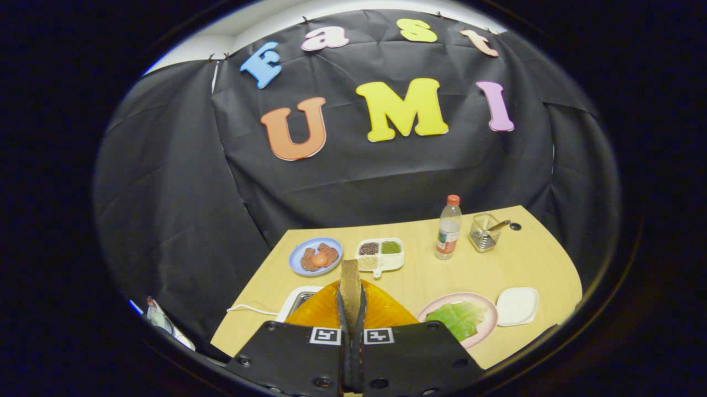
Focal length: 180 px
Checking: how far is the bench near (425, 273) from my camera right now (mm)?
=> 464
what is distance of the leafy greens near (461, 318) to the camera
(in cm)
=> 25.3
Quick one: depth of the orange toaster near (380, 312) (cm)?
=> 8.6
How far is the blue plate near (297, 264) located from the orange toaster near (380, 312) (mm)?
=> 564
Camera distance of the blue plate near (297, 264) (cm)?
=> 56.9
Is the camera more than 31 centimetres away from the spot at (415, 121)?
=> yes
